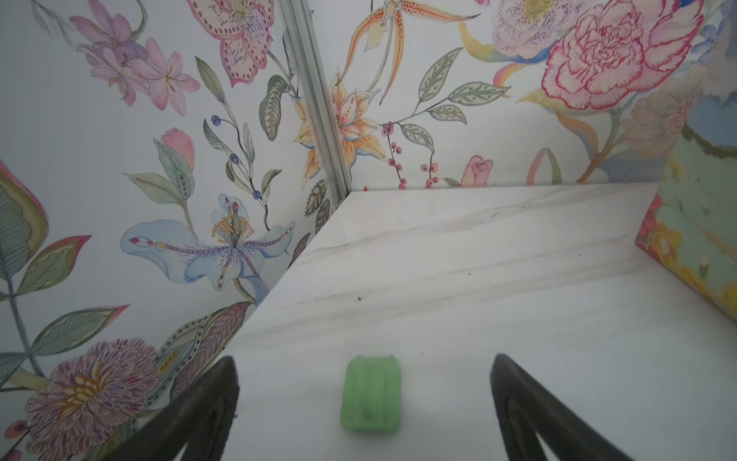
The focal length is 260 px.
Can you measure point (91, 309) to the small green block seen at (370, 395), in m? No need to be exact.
Straight line: 0.25 meters.
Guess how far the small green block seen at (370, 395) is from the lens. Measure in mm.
196 millimeters.
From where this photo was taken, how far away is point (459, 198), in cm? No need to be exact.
It's 43 centimeters away.
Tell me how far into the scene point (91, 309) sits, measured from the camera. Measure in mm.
Maybe 225 millimeters.
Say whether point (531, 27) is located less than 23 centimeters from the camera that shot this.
No
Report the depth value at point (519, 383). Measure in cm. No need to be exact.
About 8 centimeters from the camera.
